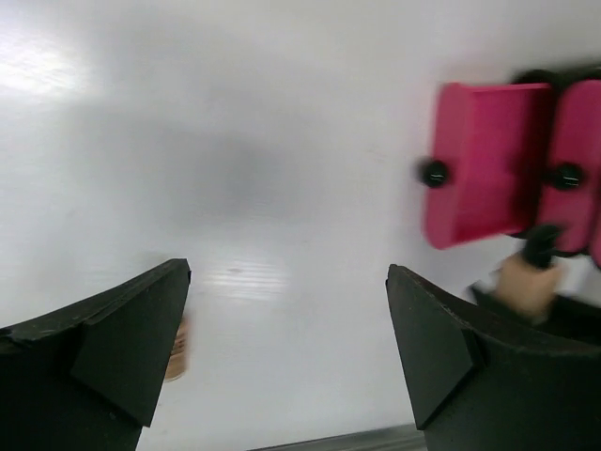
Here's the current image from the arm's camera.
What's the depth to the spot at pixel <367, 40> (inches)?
It's about 12.7 inches away.
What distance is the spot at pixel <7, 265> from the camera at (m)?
The spot at pixel <7, 265> sits about 0.267 metres away.
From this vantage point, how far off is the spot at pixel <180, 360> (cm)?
31.8 centimetres, roughly.
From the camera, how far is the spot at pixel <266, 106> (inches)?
Roughly 12.1 inches from the viewpoint.
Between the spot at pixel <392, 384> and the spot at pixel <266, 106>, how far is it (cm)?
~42.1 centimetres
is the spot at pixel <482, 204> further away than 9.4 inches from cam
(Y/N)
Y.
